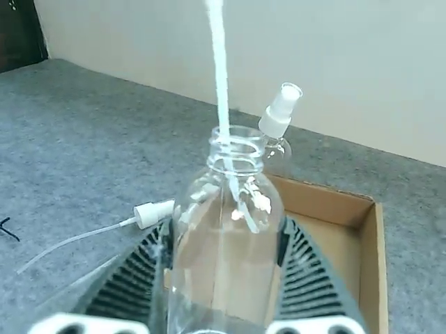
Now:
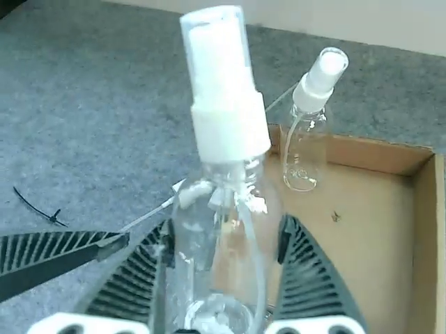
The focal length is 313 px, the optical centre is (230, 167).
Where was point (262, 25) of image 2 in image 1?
[239, 110]
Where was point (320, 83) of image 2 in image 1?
[280, 108]
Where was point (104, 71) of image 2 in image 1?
[92, 119]
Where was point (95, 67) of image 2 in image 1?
[85, 115]
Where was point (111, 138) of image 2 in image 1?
[82, 167]
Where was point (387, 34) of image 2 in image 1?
[339, 127]
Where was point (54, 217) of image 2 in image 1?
[0, 224]
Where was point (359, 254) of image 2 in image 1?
hidden
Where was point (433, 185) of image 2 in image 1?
[375, 226]
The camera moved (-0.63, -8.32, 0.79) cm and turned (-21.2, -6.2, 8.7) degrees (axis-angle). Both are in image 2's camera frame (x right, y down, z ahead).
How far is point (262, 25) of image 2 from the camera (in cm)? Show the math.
In image 1: (239, 110)
Lens distortion: small
With the camera's turn undone = (239, 110) rotated by (21.2, 6.2, -8.7) degrees = (257, -29)
Shift in y = -29 − 25 = -54 px
Pixels from centre = -29 − 167 = -196 px
Depth = (focal length × move down − pixels from centre × move ahead) ÷ shift = (313 × (-8.32) − (-196) × 0.79) ÷ (-54) = (-2604.16 − (-154.84)) ÷ (-54) = -2449.32 ÷ (-54) = 45.4 cm
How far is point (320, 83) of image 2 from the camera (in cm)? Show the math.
In image 1: (280, 108)
Lens distortion: small
With the camera's turn undone = (280, 108) rotated by (21.2, 6.2, -8.7) degrees = (306, -42)
Shift in y = -42 − 83 = -125 px
Pixels from centre = -42 − 167 = -209 px
Depth = (focal length × move down − pixels from centre × move ahead) ÷ shift = (313 × (-8.32) − (-209) × 0.79) ÷ (-125) = (-2604.16 − (-165.11)) ÷ (-125) = -2439.05 ÷ (-125) = 19.5 cm
